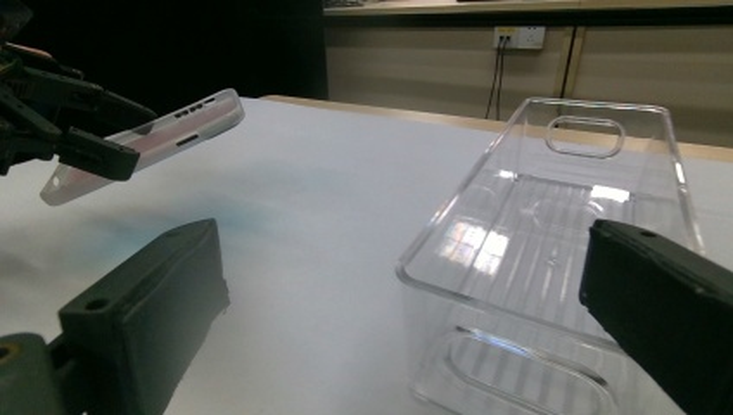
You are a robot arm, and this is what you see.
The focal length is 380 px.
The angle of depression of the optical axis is 32 deg.
